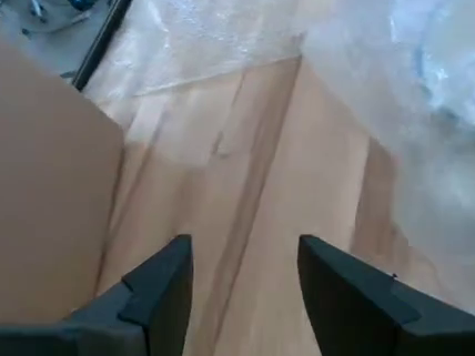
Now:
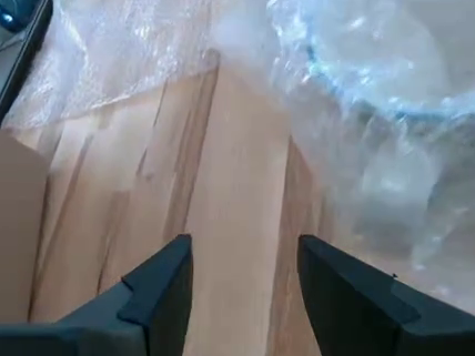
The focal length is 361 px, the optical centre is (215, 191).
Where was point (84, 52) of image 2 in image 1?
[165, 33]
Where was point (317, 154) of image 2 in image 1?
[403, 148]
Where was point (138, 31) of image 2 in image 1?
[219, 15]
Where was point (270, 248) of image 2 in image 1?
[345, 235]
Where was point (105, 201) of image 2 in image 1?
[179, 175]
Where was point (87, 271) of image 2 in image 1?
[157, 238]
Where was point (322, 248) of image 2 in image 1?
on the gripper
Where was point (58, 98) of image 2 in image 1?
[135, 74]
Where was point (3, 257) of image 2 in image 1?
[82, 216]
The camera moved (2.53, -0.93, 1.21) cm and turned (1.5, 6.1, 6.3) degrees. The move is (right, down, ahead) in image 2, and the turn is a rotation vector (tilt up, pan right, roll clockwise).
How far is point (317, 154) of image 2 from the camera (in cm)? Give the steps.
Same point in image 1: (403, 148)
Lens distortion: small
Without the rotation = (403, 148) rotated by (-1.5, -6.1, -6.3) degrees = (351, 142)
Disparity in x = 351 - 317 = 34 px
Pixels from centre = 351 - 215 = 136 px
Depth = (focal length * move right - pixels from centre * move ahead) / disparity = (361 * 2.53 - 136 * 1.21) / 34 = (913.33 - 164.56) / 34 = 748.77 / 34 = 22.0 cm
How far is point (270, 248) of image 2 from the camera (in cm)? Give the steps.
Same point in image 1: (345, 235)
Lens distortion: small
Without the rotation = (345, 235) rotated by (-1.5, -6.1, -6.3) degrees = (308, 231)
Disparity in x = 308 - 270 = 38 px
Pixels from centre = 308 - 215 = 93 px
Depth = (focal length * move right - pixels from centre * move ahead) / disparity = (361 * 2.53 - 93 * 1.21) / 38 = (913.33 - 112.53) / 38 = 800.8 / 38 = 21.1 cm
